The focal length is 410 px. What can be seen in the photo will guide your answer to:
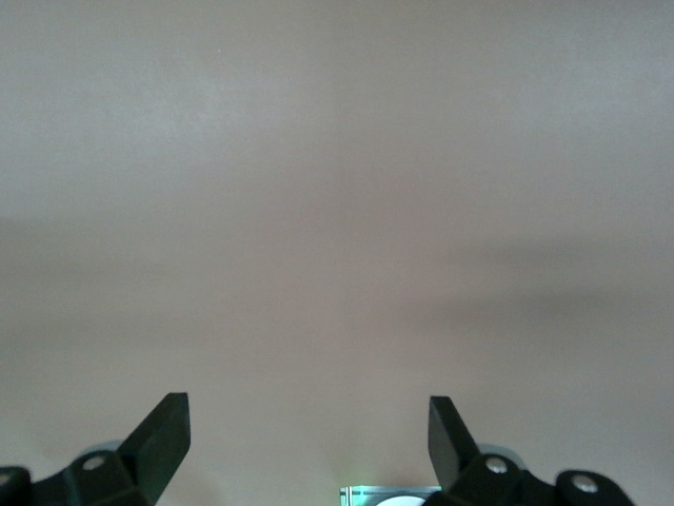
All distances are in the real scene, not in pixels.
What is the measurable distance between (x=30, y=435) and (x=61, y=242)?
1.153ft

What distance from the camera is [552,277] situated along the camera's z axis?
0.58m

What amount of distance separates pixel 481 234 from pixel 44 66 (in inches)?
24.85

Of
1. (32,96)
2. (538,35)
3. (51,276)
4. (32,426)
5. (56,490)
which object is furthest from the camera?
(32,426)

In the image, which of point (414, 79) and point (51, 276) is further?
point (51, 276)

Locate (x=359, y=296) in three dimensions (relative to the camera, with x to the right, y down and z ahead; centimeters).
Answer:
(2.9, 6.1, 59.7)

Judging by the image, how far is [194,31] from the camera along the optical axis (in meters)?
0.52

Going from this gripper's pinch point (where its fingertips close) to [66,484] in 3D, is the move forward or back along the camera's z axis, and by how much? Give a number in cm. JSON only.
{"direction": "back", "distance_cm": 6.5}

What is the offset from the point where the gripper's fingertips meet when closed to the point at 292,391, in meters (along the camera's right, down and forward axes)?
(-0.064, 0.155, 0.476)

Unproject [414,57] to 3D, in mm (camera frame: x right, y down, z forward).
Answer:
(95, -251, 516)

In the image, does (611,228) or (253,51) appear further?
(611,228)

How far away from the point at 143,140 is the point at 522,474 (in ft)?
1.94

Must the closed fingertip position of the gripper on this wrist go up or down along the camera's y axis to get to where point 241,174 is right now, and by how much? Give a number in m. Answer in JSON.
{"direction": "up", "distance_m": 0.170}

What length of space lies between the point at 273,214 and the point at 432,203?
0.726 feet

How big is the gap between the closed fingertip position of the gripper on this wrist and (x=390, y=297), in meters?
0.44

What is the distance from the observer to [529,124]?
53.0 centimetres

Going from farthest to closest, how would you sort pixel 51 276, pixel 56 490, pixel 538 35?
pixel 51 276
pixel 538 35
pixel 56 490

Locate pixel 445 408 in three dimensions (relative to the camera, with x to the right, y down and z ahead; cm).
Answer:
(3.5, 5.0, 13.3)

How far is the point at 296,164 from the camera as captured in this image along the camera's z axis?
55.5 cm

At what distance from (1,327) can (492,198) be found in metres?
0.77

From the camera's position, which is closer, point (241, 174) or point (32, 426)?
point (241, 174)

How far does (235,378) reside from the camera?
2.093 feet

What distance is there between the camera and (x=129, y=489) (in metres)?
0.10

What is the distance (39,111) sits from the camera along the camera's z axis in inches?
21.70

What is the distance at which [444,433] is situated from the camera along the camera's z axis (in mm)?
124

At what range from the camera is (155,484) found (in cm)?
12.1

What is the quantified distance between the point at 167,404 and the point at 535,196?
0.54 m
